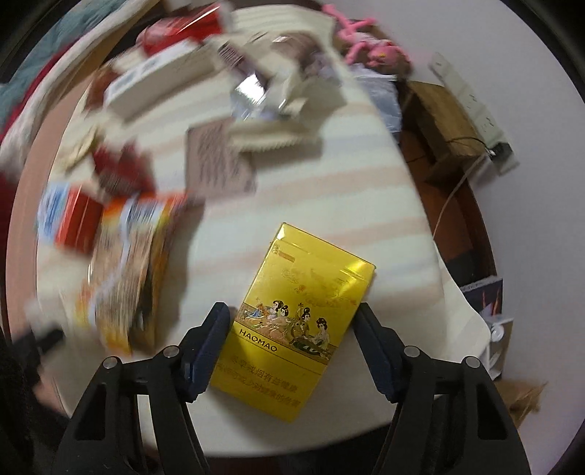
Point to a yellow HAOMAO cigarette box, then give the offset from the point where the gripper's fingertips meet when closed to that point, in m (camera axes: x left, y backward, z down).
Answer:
(303, 314), offset (-0.005, 0.021, -0.004)

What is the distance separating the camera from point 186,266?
0.124 meters

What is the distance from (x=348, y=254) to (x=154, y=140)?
16.8cm

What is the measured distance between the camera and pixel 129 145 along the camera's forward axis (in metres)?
0.142

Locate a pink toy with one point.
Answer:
[369,48]

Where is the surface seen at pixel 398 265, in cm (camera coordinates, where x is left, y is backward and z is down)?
(-6.5, -12.4, 1.0)

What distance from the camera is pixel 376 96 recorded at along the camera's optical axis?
53.5cm

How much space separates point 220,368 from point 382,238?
0.118 meters

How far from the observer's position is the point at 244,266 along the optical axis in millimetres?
124

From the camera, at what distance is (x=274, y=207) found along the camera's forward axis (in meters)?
0.130

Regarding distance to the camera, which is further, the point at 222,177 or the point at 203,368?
the point at 222,177

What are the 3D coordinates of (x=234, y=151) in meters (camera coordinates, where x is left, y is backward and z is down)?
(0.037, -0.138, -0.065)

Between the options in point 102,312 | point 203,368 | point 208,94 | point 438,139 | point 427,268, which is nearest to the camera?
point 203,368

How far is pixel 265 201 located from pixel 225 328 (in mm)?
75

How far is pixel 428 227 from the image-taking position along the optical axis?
132 millimetres

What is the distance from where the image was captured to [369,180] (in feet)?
0.439

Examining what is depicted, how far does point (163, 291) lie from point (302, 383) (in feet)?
0.312

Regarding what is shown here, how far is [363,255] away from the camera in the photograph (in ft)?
0.409

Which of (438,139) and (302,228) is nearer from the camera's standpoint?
(302,228)
